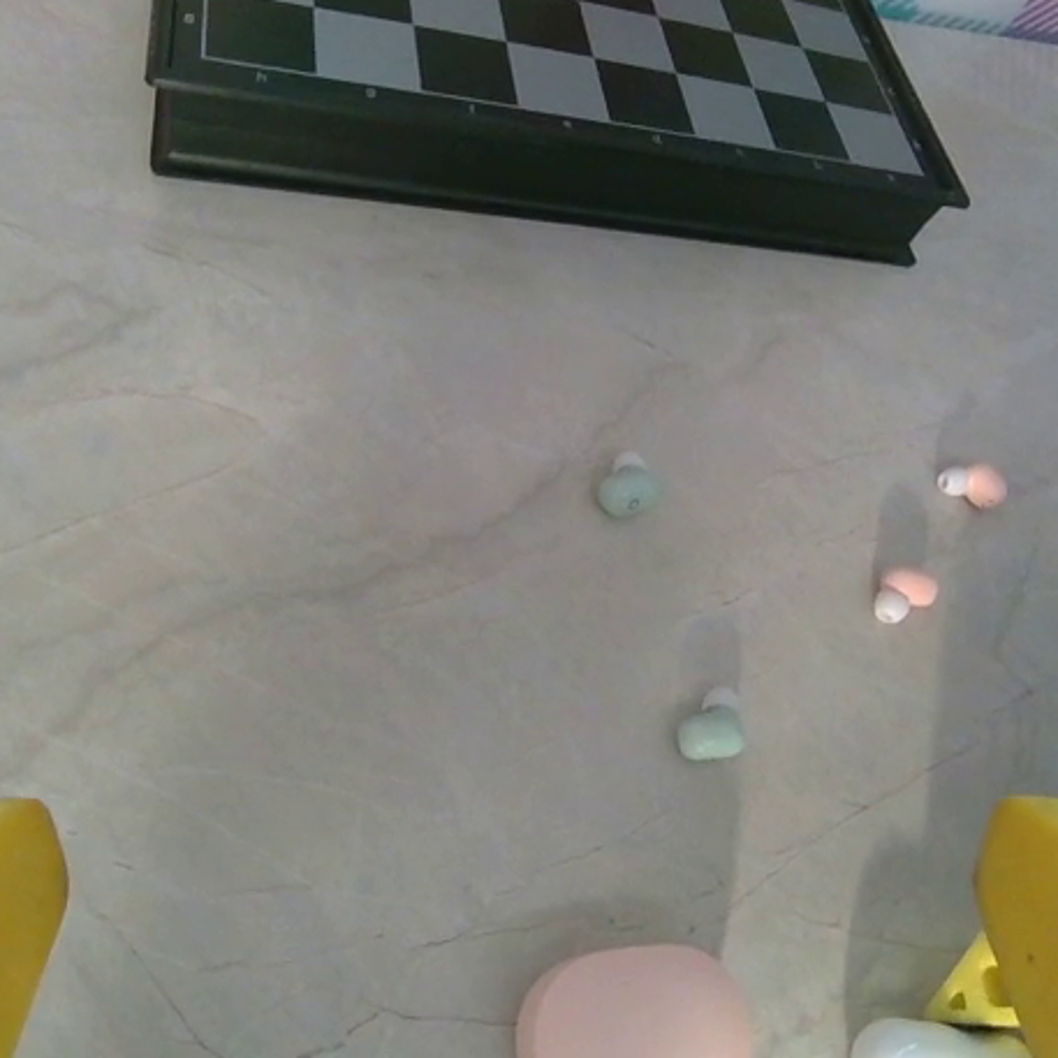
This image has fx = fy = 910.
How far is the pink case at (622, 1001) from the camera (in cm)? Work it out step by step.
Physical size ≈ 5.8 cm
Opposite edges: (524, 1001), (744, 1001)
Size in the image = 744 − 524 = 220 px
Depth = focal length × physical size / size in the image = 910 × 5.8 / 220 = 24.0 cm
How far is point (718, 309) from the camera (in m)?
0.397
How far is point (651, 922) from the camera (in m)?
0.262
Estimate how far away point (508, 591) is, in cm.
30.1
